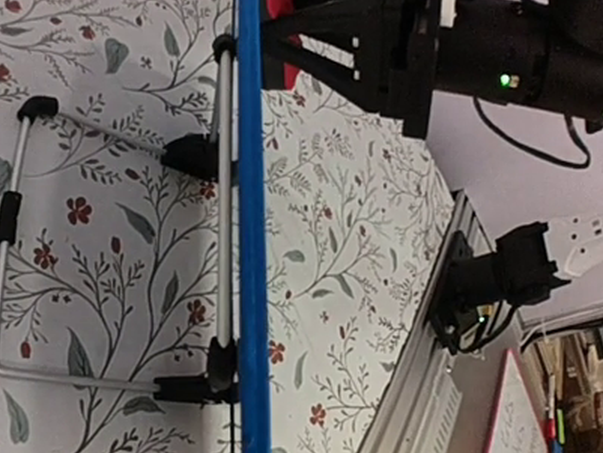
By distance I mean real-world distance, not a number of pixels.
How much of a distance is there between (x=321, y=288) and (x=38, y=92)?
262 mm

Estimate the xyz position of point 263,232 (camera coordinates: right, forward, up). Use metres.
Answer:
(-0.008, 0.104, -0.001)

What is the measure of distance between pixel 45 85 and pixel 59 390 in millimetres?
175

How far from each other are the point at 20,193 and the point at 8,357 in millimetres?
85

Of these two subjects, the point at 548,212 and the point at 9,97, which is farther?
the point at 548,212

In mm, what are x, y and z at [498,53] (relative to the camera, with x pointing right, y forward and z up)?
(98, 231, 84)

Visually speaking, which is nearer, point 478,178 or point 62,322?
point 62,322

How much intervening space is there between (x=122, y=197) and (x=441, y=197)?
52.1 cm

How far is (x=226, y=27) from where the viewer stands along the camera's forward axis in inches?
16.90

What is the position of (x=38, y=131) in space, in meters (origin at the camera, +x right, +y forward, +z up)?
(-0.146, 0.257, 0.054)

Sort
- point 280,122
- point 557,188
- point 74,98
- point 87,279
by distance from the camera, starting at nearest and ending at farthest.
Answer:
1. point 87,279
2. point 74,98
3. point 280,122
4. point 557,188

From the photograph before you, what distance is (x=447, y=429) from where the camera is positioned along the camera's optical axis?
0.52m

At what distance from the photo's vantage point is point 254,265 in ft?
0.33

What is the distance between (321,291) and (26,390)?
0.26 m

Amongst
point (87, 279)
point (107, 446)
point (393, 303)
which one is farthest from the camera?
point (393, 303)

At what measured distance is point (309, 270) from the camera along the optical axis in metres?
0.41

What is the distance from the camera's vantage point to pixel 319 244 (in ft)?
1.43

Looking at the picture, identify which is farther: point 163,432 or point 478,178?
point 478,178

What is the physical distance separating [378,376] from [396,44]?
305mm

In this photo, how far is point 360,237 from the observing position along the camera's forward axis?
0.49 metres

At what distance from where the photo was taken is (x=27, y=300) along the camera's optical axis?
0.737 ft

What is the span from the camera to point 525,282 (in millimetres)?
548

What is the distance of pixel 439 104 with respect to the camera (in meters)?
0.74
